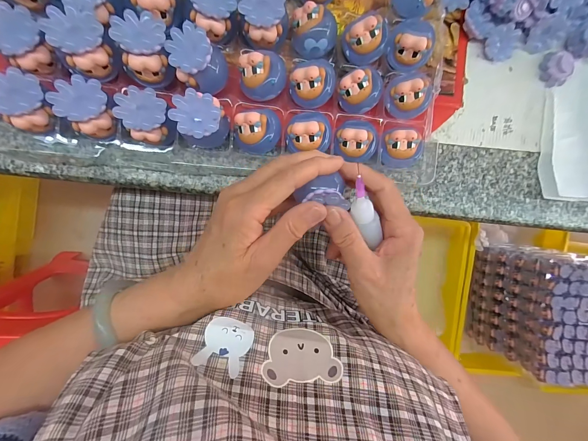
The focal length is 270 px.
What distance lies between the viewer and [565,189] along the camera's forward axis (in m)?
0.309

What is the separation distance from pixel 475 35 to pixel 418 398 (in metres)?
0.347

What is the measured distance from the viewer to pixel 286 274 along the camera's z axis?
13.96 inches

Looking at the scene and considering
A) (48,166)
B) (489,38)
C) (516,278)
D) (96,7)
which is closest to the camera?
(96,7)

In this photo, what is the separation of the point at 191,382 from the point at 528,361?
1.195 m

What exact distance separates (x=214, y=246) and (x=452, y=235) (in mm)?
1137

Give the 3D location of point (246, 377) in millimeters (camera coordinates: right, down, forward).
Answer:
(-28, 95, 166)

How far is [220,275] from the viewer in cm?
18.7

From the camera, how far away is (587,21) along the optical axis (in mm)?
304

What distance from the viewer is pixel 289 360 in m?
0.180

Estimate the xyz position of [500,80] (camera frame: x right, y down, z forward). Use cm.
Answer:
(23.3, -15.8, 31.0)

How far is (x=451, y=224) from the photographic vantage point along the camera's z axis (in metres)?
1.096

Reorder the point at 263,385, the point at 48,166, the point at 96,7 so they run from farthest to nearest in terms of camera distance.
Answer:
the point at 48,166, the point at 96,7, the point at 263,385

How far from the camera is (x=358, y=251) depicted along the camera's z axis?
20.0 centimetres

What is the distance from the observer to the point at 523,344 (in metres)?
0.921

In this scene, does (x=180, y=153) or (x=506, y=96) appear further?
(x=506, y=96)

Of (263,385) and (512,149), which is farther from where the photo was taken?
(512,149)

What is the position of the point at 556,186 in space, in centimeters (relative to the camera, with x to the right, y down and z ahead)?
(29.7, -3.9, 31.0)

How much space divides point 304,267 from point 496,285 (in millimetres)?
1004

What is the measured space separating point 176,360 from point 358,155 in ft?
0.700

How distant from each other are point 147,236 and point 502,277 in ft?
3.878

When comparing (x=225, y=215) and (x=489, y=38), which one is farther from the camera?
(x=489, y=38)

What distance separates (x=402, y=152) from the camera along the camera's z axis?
0.258m
